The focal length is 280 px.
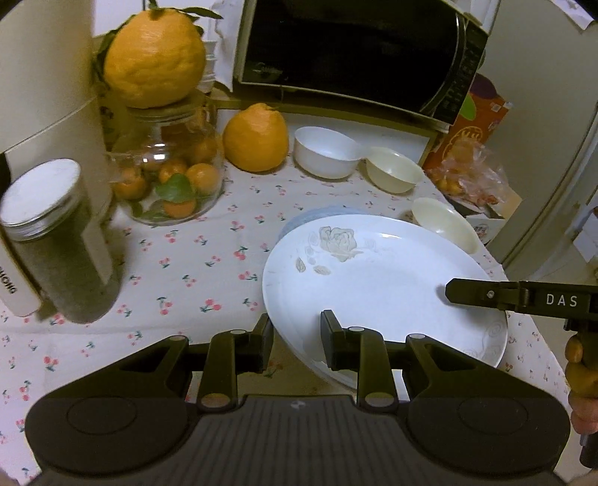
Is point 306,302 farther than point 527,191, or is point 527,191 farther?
point 527,191

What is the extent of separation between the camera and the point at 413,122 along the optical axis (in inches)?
19.86

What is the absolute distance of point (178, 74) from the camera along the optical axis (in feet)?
0.565

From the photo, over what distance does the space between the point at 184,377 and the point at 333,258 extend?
13.5cm

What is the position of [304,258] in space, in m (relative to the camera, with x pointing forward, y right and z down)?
(0.184, 0.005, 0.003)

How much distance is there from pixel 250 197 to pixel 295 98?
0.216 m

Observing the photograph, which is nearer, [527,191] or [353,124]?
[353,124]

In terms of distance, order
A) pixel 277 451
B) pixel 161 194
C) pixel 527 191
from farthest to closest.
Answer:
1. pixel 527 191
2. pixel 161 194
3. pixel 277 451

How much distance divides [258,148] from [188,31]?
0.187 m

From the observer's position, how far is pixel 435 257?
0.196 meters

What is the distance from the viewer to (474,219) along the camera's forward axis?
624 mm

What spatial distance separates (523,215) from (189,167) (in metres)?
0.888

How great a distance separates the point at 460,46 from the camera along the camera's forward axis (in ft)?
0.999

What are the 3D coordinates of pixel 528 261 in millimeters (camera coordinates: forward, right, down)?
(717, 802, 25)

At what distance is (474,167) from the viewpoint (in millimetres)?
610

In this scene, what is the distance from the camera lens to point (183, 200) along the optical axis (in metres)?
0.257

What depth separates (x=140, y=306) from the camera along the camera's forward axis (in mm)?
204
